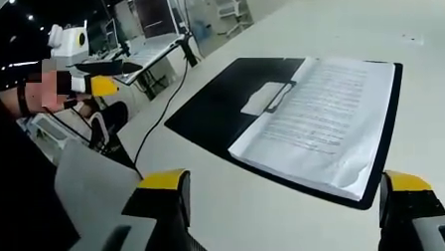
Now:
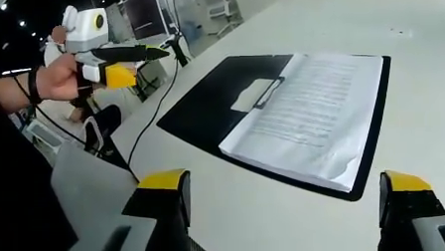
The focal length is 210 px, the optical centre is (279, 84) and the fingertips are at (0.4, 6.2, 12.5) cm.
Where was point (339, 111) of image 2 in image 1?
[351, 117]
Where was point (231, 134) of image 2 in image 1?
[241, 138]
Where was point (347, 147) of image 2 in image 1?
[359, 155]
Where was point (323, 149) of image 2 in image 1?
[335, 157]
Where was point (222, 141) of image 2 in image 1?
[232, 145]
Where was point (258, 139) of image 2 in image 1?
[269, 144]
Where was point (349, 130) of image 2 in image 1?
[361, 137]
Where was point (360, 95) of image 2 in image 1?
[372, 102]
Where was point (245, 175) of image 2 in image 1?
[255, 180]
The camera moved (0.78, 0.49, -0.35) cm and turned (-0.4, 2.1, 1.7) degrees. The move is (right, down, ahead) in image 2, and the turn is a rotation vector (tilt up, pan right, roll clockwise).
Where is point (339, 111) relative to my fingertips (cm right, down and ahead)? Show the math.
Match in image 1: (351, 117)
Lens distortion: small
With the camera's turn undone = (351, 117) rotated by (0.4, -2.1, -1.7) degrees = (343, 113)
Disparity in x = 343 - 339 = 4 px, too small to triangulate
Depth ≈ 31.7 cm
Right of the camera ≈ 9.2 cm
Down from the camera ≈ 4.2 cm
Offset = (right, down, depth) - fingertips = (9.2, 4.2, 31.7) - (0.4, 6.2, 12.5) = (8.8, -2.0, 19.2) cm
If I closed now, would that point be between the fingertips? no
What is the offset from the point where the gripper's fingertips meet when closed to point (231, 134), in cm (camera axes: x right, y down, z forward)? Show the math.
Match in image 1: (241, 138)
Lens distortion: small
With the camera's turn undone = (241, 138) rotated by (0.4, -2.1, -1.7) degrees = (235, 138)
Disparity in x = 235 - 231 = 4 px, too small to triangulate
Depth ≈ 34.3 cm
Right of the camera ≈ -8.1 cm
Down from the camera ≈ 8.6 cm
Offset = (right, down, depth) - fingertips = (-8.1, 8.6, 34.3) - (0.4, 6.2, 12.5) = (-8.5, 2.4, 21.8) cm
If I closed now, would that point be between the fingertips? no
